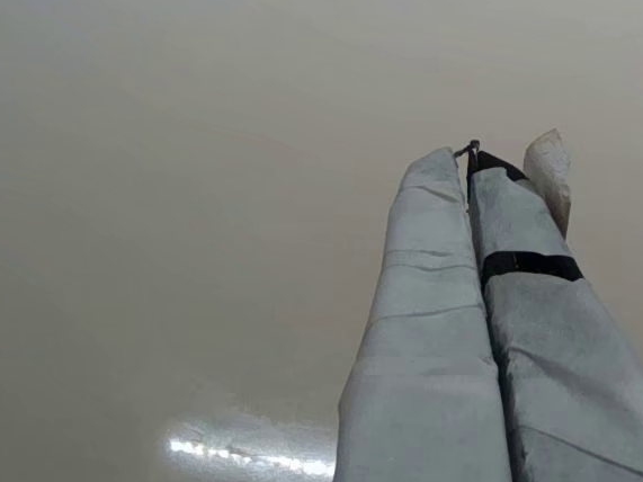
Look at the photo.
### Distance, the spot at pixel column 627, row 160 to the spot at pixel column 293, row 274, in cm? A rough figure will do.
14 centimeters

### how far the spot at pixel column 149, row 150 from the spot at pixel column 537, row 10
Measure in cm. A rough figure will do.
19 centimeters

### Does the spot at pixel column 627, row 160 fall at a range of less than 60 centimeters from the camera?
yep

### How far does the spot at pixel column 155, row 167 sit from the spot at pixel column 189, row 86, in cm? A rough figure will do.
5 centimeters

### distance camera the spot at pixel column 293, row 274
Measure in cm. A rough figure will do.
27 centimeters

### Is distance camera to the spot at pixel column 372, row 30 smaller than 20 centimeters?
nope

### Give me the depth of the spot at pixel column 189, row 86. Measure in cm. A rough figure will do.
32 centimeters

